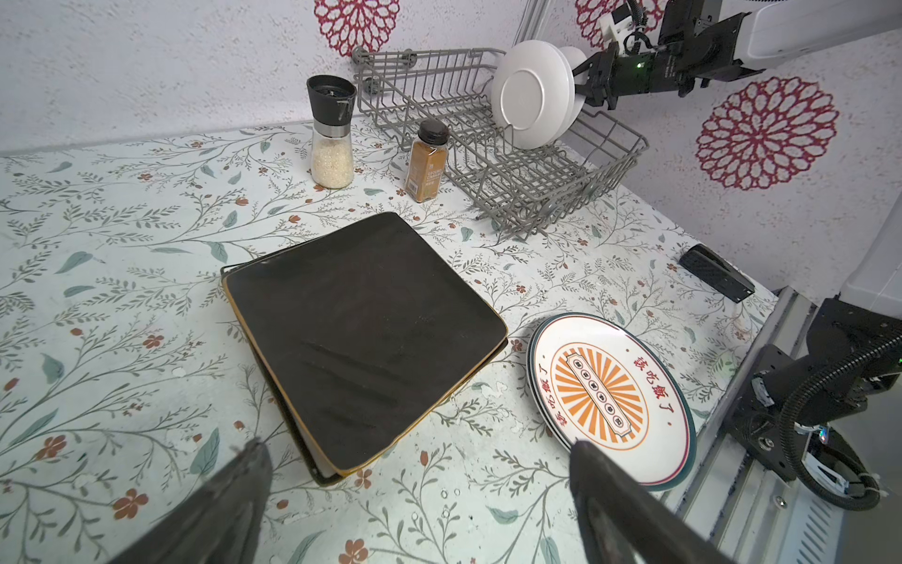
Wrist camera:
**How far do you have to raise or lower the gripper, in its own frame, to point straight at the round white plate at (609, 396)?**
0.177 meters down

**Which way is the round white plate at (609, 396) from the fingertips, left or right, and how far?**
0.208 meters right

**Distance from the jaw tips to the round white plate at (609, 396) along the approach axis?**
0.194 meters

